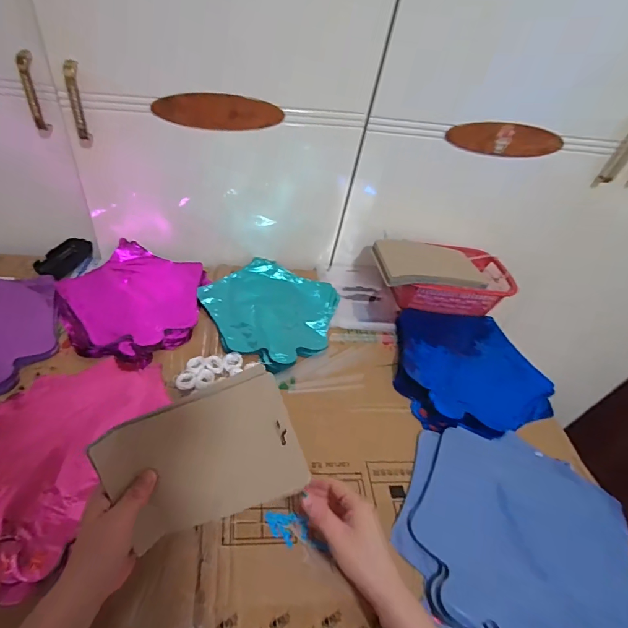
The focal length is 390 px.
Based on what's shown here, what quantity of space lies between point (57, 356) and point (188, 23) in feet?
1.702

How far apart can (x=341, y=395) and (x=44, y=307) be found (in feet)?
1.587

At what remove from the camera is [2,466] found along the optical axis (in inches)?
15.61

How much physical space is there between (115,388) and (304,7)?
2.065ft

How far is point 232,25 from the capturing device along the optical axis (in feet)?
1.877

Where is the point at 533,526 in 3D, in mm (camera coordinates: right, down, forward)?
(254, 252, 489)

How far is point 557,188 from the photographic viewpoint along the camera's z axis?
0.731 meters

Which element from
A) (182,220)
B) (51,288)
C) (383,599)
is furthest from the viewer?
(182,220)

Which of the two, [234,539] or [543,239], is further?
[543,239]

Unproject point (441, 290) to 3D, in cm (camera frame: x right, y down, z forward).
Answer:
(21.1, -4.0, 69.3)

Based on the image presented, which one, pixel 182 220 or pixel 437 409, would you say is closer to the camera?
pixel 437 409

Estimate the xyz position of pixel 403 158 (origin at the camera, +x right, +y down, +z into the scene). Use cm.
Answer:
(14.3, -26.2, 67.5)

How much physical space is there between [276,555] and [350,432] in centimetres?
17.9

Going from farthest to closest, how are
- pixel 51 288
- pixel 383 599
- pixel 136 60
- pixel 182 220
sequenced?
pixel 182 220
pixel 51 288
pixel 136 60
pixel 383 599

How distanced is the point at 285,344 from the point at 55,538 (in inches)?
14.55

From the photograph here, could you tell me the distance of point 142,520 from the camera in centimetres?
33.9

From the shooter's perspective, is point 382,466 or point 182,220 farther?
point 182,220

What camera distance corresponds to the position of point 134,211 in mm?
654

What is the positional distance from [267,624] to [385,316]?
554 millimetres

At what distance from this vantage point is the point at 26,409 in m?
0.451

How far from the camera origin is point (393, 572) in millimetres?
371

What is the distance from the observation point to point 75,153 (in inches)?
22.44

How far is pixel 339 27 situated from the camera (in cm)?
61.4
